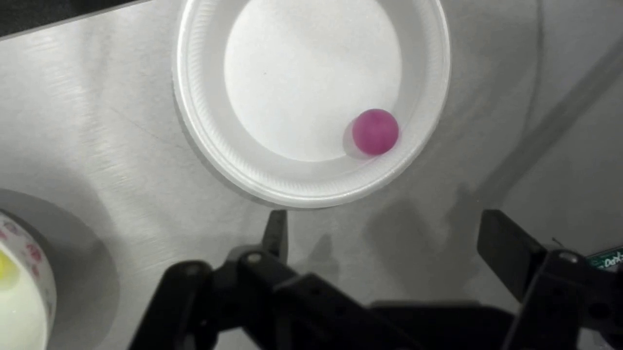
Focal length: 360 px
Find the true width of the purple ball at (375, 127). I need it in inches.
About 1.6 inches, judging by the image.
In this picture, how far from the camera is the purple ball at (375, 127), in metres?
I'd say 0.307 metres.
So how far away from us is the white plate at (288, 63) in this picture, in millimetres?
It's 304 millimetres away.
